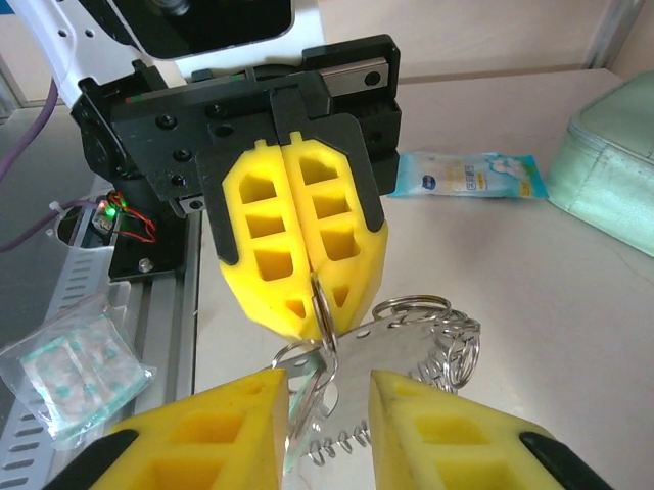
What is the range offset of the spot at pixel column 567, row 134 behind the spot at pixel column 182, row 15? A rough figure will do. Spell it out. three hundred eight millimetres
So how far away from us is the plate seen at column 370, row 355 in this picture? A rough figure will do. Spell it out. one hundred seventeen millimetres
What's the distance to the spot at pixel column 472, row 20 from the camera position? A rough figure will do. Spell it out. six hundred seventy millimetres
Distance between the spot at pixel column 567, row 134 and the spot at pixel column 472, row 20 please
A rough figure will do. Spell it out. three hundred sixty-six millimetres
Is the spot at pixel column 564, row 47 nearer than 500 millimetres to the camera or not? no
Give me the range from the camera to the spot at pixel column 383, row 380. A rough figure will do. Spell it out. eighty-three millimetres
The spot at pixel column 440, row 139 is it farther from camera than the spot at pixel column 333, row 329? yes
